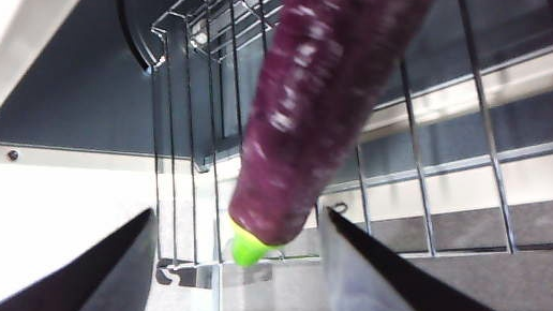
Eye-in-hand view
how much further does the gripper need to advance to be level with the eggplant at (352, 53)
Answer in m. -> Around 0.019 metres to go.
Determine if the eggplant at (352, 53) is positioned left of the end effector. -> nope
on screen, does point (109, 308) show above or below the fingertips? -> In the photo, point (109, 308) is below the fingertips.
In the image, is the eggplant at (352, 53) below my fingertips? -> Nope.
